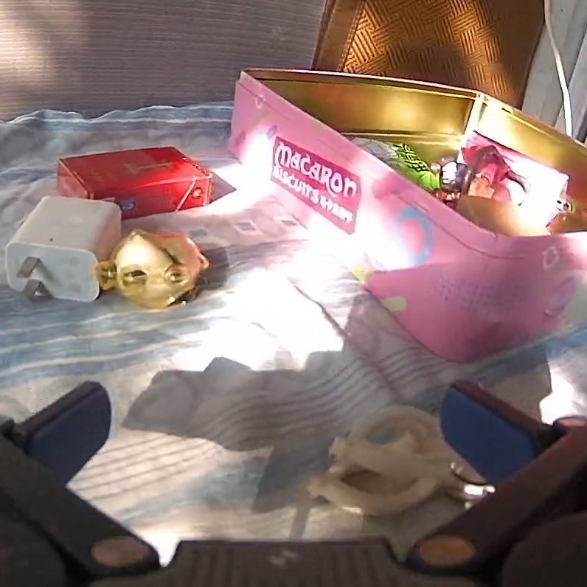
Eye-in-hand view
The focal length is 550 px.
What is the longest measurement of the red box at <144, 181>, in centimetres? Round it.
10
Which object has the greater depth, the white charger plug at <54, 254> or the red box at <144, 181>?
red box
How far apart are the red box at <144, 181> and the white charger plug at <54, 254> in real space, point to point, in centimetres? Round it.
10
